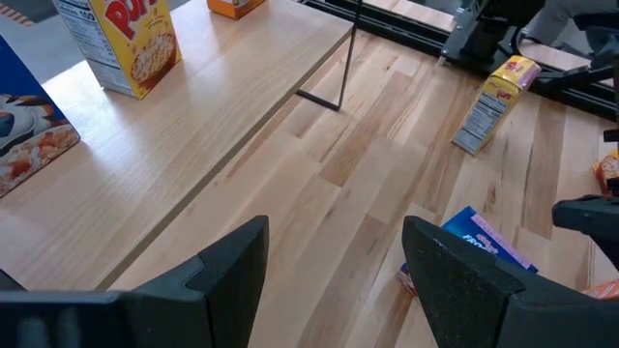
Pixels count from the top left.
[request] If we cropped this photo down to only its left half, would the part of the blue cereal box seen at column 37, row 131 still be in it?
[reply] yes
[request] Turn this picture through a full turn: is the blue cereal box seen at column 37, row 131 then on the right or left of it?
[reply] left
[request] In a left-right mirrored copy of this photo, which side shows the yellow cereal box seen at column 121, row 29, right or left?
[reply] right
